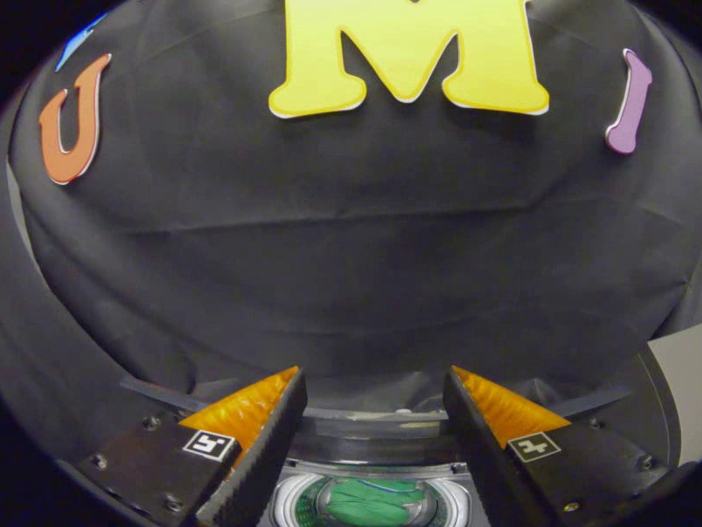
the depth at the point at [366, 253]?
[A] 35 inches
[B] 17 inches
B
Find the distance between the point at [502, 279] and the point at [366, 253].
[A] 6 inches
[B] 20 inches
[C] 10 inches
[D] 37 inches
C
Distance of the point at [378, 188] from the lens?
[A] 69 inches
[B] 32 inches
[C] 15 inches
C
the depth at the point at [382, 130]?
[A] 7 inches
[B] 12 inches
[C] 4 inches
B
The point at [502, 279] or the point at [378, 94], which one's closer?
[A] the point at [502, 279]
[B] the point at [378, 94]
B
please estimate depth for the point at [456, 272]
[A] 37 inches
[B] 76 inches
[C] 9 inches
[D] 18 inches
D
